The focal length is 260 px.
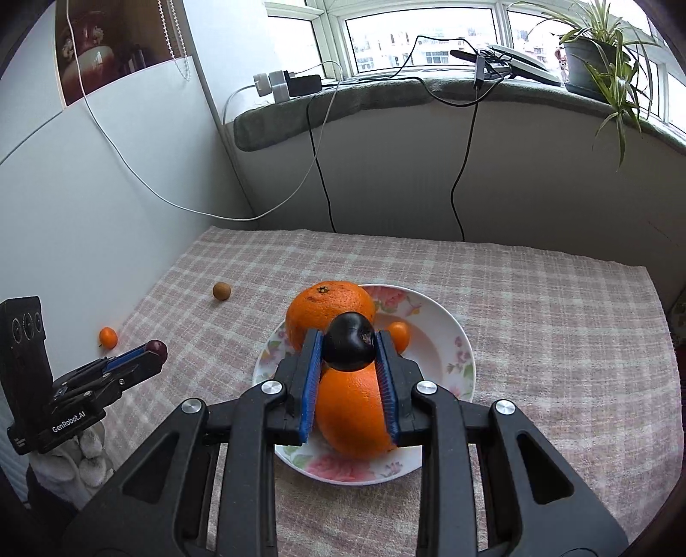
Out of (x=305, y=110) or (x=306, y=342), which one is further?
(x=305, y=110)

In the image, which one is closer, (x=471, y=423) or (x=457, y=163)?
(x=471, y=423)

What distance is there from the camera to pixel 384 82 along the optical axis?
0.326 metres

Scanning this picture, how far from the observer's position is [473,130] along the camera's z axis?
0.307m

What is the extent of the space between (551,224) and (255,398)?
1.544 feet

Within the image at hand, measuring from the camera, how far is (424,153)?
363mm

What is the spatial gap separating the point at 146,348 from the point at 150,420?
142mm

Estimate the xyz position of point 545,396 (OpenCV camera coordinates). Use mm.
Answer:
(168, 105, 154)

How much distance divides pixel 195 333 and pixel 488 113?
1.641ft

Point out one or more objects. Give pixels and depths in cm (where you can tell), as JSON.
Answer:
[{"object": "potted plant", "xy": [600, 47]}, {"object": "plate", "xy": [446, 338], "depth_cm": 19.9}, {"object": "pink checked cloth", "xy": [536, 308], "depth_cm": 21.8}, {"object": "small mandarin", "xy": [108, 337]}, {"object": "dark plum", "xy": [348, 348], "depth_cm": 10.6}]

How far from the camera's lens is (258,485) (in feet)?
0.133

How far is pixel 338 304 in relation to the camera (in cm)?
18.4

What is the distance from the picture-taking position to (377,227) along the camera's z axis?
1.600 ft

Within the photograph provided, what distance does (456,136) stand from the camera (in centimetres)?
32.5

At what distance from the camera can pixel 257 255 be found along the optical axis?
1.295 feet

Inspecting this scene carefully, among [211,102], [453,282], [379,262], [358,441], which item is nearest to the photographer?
[358,441]

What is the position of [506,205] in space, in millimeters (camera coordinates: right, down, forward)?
(256, -105, 355)

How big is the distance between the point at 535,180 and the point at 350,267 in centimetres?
31.4
